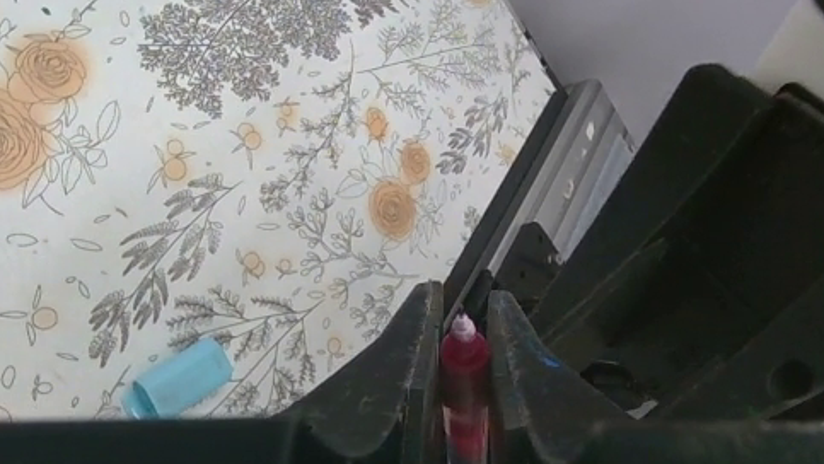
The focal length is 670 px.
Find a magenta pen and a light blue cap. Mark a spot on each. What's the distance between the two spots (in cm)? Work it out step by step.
Magenta pen: at (463, 352), depth ≈ 12.7 cm
Light blue cap: at (186, 377), depth ≈ 29.6 cm
Gap across the image ≈ 13.3 cm
Depth gap = 29.6 - 12.7 = 16.9 cm
Straight-line distance = √(gap across the image² + depth gap²) = √(13.3² + 16.9²) = 21.5 cm
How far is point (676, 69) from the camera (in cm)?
60.4
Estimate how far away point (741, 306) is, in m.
0.178
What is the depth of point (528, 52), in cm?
57.7
